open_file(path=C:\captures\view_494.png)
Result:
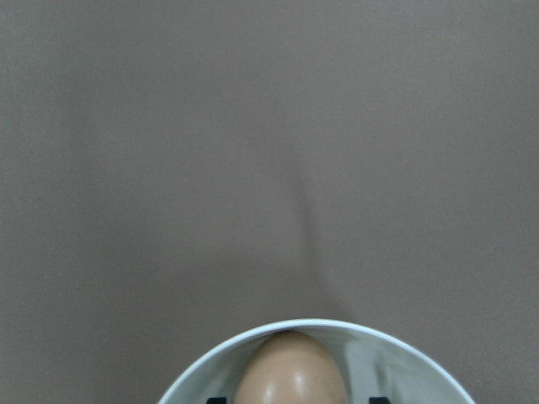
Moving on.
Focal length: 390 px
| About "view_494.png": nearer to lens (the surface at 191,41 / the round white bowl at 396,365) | the round white bowl at 396,365 |
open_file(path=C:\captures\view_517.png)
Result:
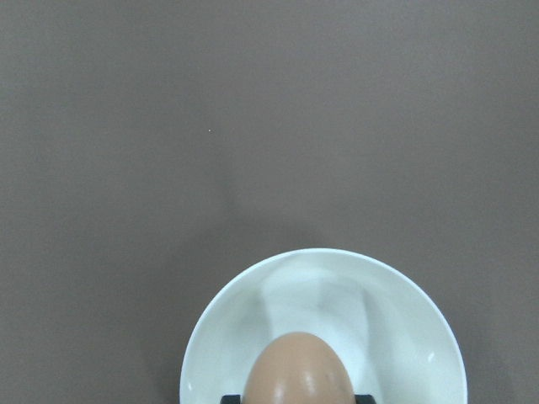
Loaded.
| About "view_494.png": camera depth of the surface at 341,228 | 178 mm |
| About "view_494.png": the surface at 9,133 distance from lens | 186 mm |
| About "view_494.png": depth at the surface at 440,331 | 173 mm |
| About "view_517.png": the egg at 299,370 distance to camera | 152 mm |
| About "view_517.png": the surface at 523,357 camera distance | 215 mm |
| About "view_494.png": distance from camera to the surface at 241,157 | 182 mm |
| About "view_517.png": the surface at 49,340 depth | 213 mm |
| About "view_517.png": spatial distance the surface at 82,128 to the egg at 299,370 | 179 mm |
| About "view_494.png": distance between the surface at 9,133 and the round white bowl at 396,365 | 202 mm |
